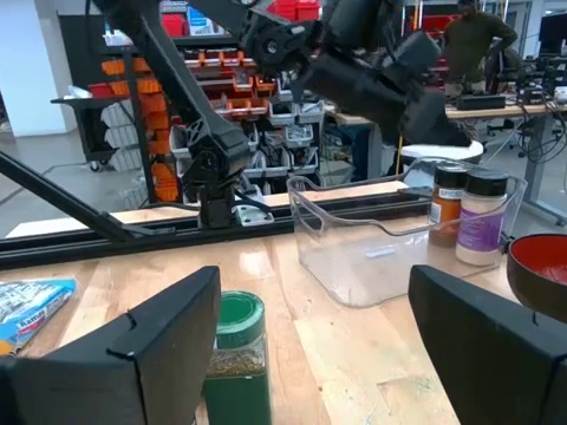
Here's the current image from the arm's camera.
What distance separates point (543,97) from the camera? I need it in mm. Roughly 2312 millimetres.
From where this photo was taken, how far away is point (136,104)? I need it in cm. Roughly 234.0 centimetres.
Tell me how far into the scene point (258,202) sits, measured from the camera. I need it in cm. Roughly 61.3 centimetres.
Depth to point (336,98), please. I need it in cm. Roughly 44.5 centimetres.
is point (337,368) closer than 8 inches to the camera No.
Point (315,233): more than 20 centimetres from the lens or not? Yes.
